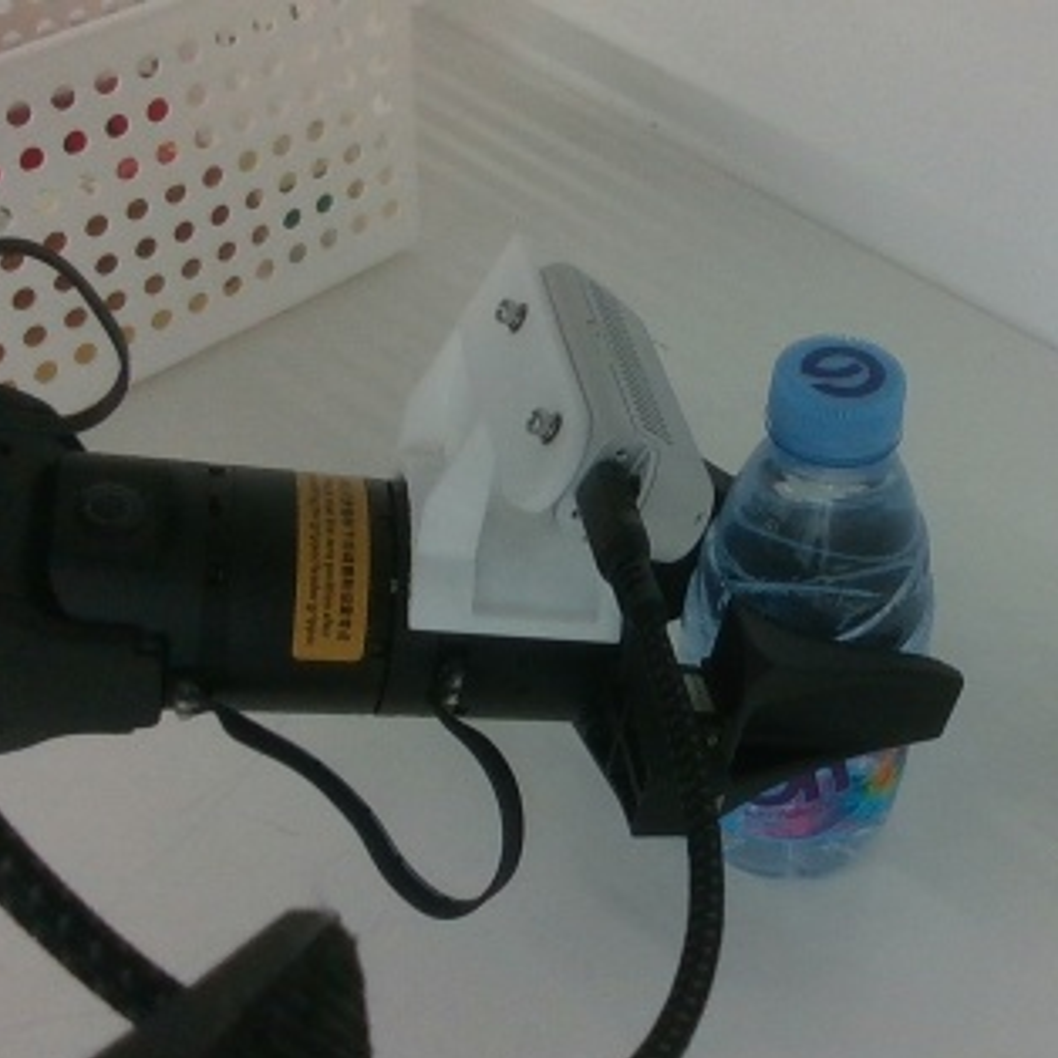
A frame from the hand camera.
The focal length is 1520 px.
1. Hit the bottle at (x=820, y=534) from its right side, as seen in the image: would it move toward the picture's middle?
yes
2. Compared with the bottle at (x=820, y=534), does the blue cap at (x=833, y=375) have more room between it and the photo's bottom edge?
yes
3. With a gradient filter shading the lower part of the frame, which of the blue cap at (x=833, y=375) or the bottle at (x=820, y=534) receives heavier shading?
the bottle
